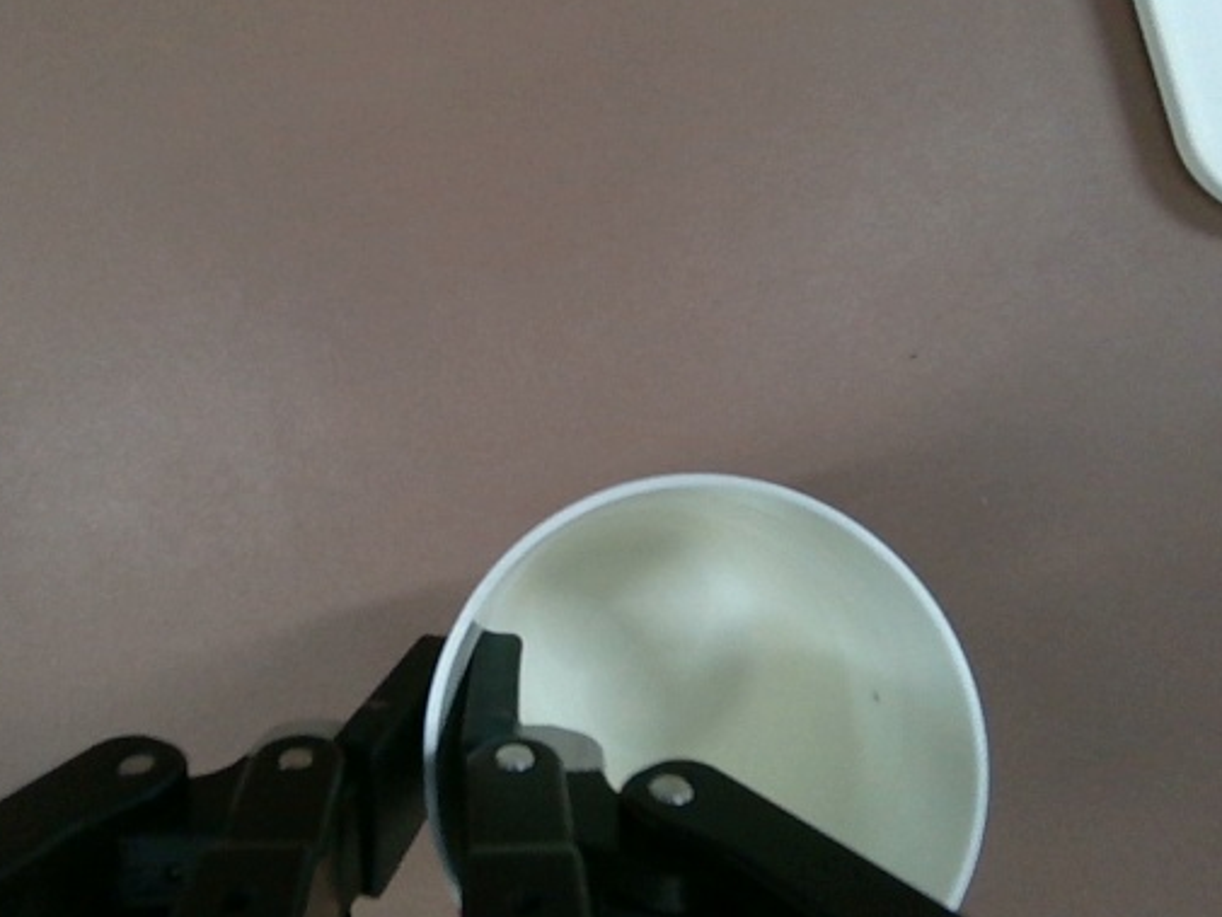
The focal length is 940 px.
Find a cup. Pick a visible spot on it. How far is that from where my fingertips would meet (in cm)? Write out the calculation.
Where the fingertips would meet: at (454, 723), depth ≈ 16.4 cm
Cup: at (717, 623), depth ≈ 20.3 cm
Forward = object depth - fingertip depth = 20.3 - 16.4 = 3.9 cm
Right of the fingertips ≈ 5.5 cm
Down from the fingertips ≈ -0.7 cm
Distance = √(forward² + right² + down²) = √(3.9² + 5.5² + (-0.7)²) = 6.8 cm
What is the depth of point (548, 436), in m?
0.292
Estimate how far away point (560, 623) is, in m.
0.209
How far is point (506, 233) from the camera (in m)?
0.299
